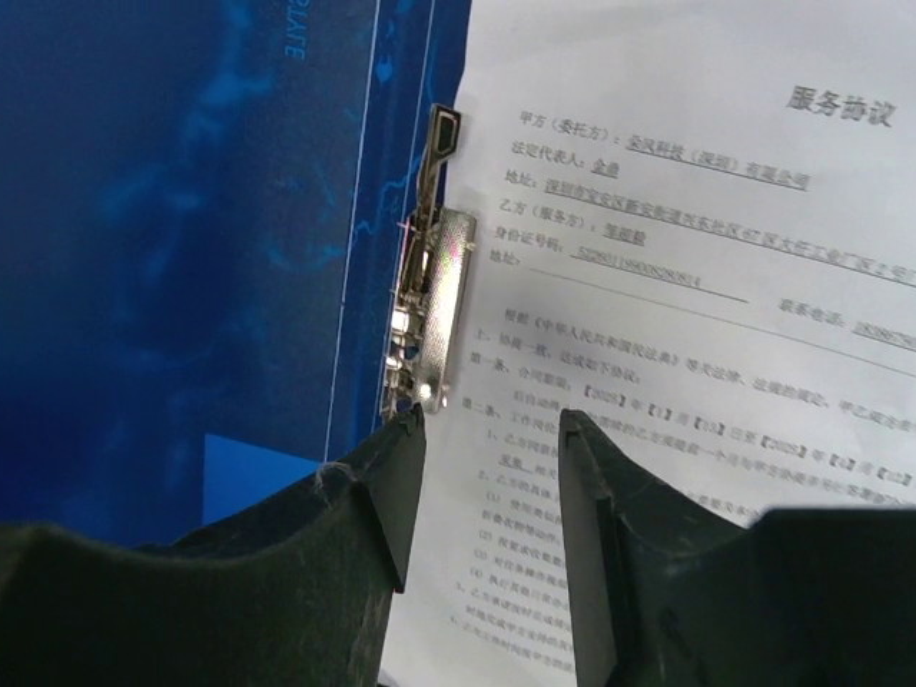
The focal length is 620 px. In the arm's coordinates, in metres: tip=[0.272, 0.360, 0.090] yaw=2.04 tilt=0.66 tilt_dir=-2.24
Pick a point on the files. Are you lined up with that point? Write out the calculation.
Files: at (772, 286)
Going straight down, the gripper lands at: (557, 345)
Gap right in the image ≈ 0.067 m
Gap up in the image ≈ 0.024 m
Image right, in the arm's axes = (cos(yaw), sin(yaw)) = (cos(2.04), sin(2.04)) = (-0.452, 0.892)
Image up, in the arm's axes = (-sin(yaw), cos(yaw)) = (-0.892, -0.452)
Move = gap right × image right + gap up × image up = 0.067 × (-0.452, 0.892) + 0.024 × (-0.892, -0.452) = (-0.052, 0.049) m
Goal = tip + move = (0.272, 0.360) + (-0.052, 0.049) = (0.220, 0.409) m
Length of the move = √((-0.052)² + 0.049²) = 0.071 m
Lined up (within 0.02 m)? 0.071 ≥ 0.02, so no
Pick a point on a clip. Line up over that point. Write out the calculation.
Clip: at (431, 309)
Going straight down, the gripper lands at: (557, 345)
Gap right in the image ≈ -0.044 m
Gap up in the image ≈ 0.011 m
Image right, in the arm's axes = (cos(yaw), sin(yaw)) = (cos(2.04), sin(2.04)) = (-0.452, 0.892)
Image up, in the arm's axes = (-sin(yaw), cos(yaw)) = (-0.892, -0.452)
Move = gap right × image right + gap up × image up = -0.044 × (-0.452, 0.892) + 0.011 × (-0.892, -0.452) = (0.010, -0.044) m
Goal = tip + move = (0.272, 0.360) + (0.010, -0.044) = (0.282, 0.316) m
Length of the move = √(0.010² + (-0.044)²) = 0.045 m
Lined up already (within 0.02 m)? 0.045 ≥ 0.02, so no
